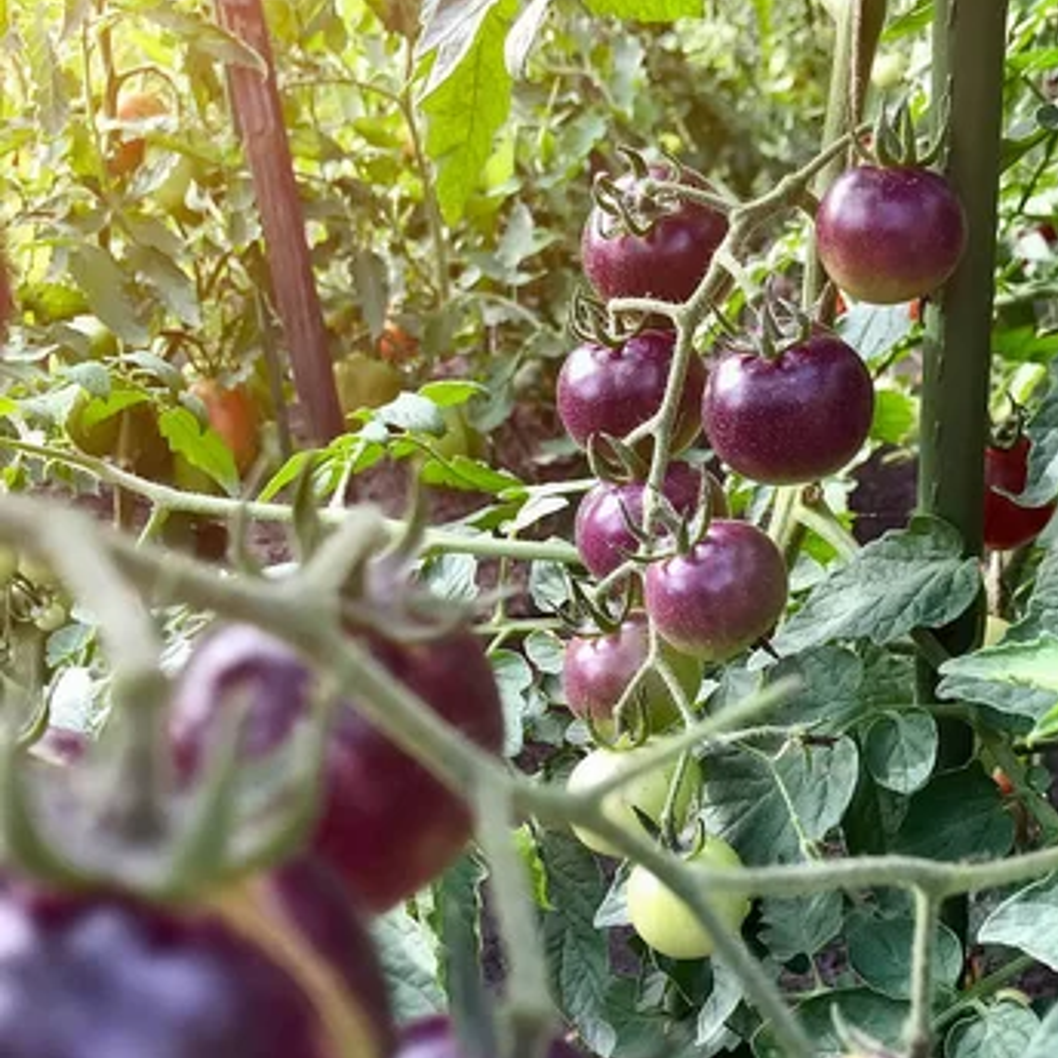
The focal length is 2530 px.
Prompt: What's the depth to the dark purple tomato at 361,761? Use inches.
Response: approximately 9.3 inches

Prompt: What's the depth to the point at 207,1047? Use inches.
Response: approximately 7.6 inches

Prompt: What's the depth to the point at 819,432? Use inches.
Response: approximately 17.8 inches

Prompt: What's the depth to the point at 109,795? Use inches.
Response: approximately 7.6 inches

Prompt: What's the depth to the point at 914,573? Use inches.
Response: approximately 19.1 inches

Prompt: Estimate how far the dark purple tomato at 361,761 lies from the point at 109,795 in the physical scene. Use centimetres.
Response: approximately 4.4 centimetres

